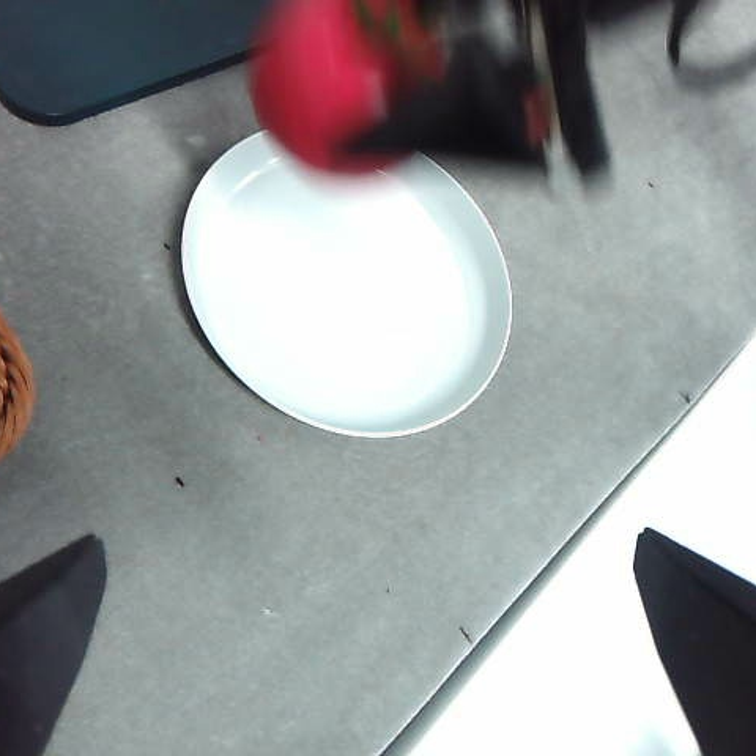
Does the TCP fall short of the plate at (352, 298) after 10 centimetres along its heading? yes
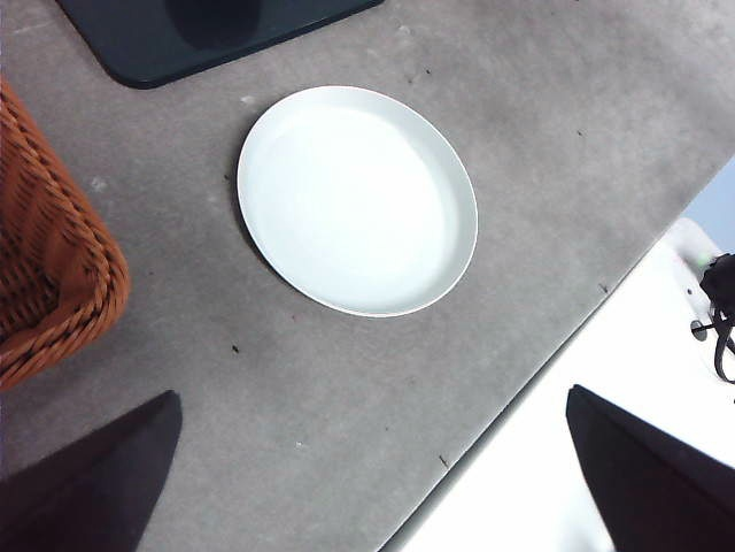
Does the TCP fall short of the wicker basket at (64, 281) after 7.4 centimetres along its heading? yes
